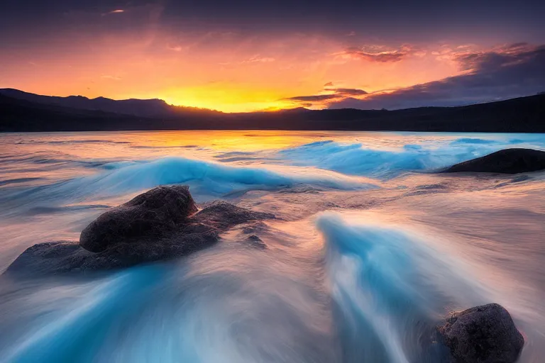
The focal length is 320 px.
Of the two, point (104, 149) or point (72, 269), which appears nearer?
point (72, 269)

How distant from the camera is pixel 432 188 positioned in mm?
8539

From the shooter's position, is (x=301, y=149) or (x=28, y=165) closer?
(x=28, y=165)

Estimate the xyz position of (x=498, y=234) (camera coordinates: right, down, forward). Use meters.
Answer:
(3.22, 0.75, 4.58)

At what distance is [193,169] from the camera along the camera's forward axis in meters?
10.6

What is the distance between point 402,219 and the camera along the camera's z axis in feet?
17.9

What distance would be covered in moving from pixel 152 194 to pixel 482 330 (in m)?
3.94

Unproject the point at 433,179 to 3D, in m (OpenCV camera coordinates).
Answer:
(5.13, -0.08, 10.22)

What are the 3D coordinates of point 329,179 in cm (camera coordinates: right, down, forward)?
(197, -9, 1109)

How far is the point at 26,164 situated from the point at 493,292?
18.2 metres

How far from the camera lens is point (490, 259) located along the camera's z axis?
3848 millimetres

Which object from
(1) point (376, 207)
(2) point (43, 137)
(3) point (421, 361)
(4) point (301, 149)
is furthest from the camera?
(2) point (43, 137)

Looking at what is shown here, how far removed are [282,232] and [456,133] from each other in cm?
5472

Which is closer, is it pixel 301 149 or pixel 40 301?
pixel 40 301

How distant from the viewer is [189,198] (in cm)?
491

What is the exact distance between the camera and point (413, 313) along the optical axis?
2855 millimetres

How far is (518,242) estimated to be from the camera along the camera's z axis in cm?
427

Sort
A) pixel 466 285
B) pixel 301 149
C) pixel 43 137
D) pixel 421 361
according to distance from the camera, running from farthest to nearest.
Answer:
pixel 43 137, pixel 301 149, pixel 466 285, pixel 421 361

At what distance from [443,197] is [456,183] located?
2295 mm

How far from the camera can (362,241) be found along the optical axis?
13.9ft

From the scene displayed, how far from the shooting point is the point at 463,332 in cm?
219

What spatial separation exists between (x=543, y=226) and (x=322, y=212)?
3.38 metres

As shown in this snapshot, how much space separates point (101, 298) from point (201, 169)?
7.71 meters
